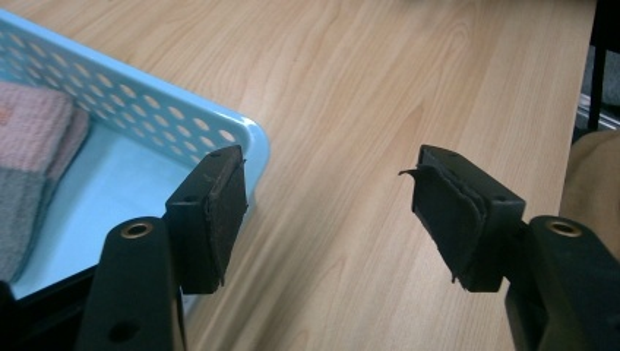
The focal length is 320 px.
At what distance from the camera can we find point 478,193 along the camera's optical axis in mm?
75

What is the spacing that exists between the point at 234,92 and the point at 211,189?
0.635 ft

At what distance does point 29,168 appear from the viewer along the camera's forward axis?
184 mm

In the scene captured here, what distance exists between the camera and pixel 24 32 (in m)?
0.160

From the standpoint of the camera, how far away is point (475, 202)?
75mm

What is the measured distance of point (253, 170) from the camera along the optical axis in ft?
0.442

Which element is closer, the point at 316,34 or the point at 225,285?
the point at 225,285

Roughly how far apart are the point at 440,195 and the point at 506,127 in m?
0.215

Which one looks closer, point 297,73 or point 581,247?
point 581,247

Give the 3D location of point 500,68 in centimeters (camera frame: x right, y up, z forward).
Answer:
(17.4, 9.8, 28.8)

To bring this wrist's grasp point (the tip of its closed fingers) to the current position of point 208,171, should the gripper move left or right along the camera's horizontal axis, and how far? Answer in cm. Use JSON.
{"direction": "left", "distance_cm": 3.3}

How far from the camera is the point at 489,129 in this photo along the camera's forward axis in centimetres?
25.7

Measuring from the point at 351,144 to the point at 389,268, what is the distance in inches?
3.69

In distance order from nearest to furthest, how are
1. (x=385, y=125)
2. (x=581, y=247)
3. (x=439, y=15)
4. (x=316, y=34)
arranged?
(x=581, y=247) < (x=385, y=125) < (x=316, y=34) < (x=439, y=15)

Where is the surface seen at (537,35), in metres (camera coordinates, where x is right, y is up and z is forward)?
(0.224, 0.138, 0.310)

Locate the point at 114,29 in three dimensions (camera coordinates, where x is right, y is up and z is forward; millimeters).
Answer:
(-172, 128, 276)

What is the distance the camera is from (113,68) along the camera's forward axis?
151 millimetres

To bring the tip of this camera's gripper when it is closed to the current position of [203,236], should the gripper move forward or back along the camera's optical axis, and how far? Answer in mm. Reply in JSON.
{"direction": "back", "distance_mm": 34}

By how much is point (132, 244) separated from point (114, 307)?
17 millimetres

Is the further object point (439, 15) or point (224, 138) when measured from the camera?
point (439, 15)

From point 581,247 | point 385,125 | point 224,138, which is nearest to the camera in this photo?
point 581,247

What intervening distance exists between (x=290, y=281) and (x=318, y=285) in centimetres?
1.7

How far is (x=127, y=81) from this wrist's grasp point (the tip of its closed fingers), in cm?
11.3

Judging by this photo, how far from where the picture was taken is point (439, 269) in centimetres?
20.6

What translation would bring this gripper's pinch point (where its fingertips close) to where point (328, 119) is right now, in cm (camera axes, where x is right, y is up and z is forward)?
(0.9, 4.0, 14.2)

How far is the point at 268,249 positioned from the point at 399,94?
16.6 centimetres

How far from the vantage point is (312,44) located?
0.284 metres
